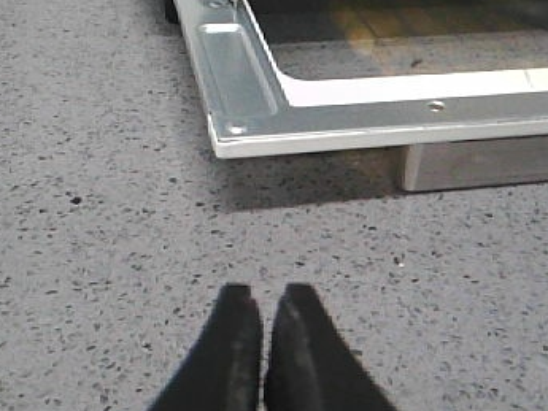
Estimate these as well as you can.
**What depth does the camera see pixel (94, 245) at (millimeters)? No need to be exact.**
271 mm

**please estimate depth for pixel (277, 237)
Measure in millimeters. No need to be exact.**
280 mm

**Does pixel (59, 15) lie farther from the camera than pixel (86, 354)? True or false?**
True

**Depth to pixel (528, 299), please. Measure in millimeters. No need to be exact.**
262 mm

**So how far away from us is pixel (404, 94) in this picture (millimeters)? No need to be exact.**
291 mm

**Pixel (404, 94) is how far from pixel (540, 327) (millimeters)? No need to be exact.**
95 mm

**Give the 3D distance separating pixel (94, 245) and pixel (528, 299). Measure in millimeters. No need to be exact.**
146 mm

